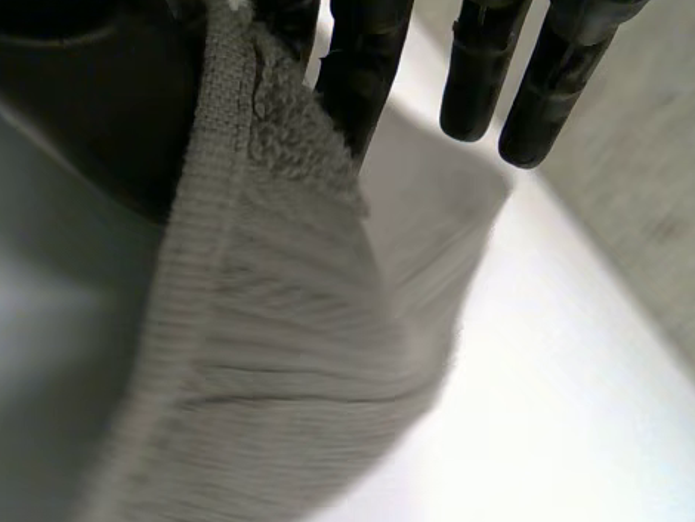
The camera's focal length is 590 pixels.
[INFO] depth reading for the surface at (x=558, y=238) (inches): 24.7
[INFO] the surface at (x=664, y=173) depth from viewpoint (inches): 26.0
[INFO] lens-to-surface at (x=605, y=135) distance (inches): 27.1
[INFO] sensor-to-surface at (x=605, y=305) distance (inches): 23.6
